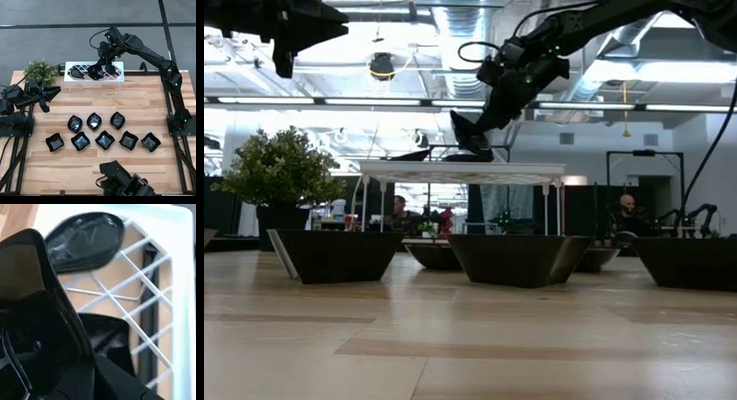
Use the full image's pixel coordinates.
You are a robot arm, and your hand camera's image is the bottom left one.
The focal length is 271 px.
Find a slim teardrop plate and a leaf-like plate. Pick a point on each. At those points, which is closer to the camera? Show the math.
Slim teardrop plate: at (84, 240), depth ≈ 22.0 cm
Leaf-like plate: at (9, 327), depth ≈ 13.1 cm
Comparison: 13.1 < 22.0
Closer: leaf-like plate
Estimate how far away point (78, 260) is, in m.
0.216
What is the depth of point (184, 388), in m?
0.183
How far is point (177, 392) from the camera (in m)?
0.186
